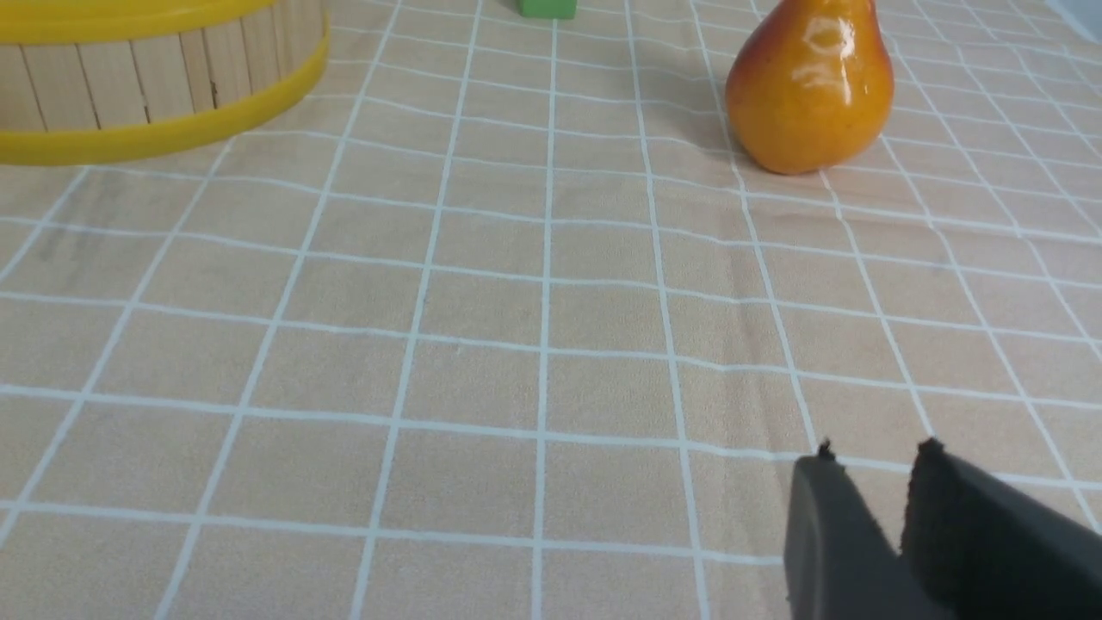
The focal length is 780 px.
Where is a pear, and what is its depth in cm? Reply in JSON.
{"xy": [808, 86], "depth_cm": 36.8}
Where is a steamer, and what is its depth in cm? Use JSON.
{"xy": [156, 96], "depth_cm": 32.6}
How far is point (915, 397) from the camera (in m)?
0.301
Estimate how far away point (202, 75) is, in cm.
33.4
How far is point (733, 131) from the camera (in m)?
0.410
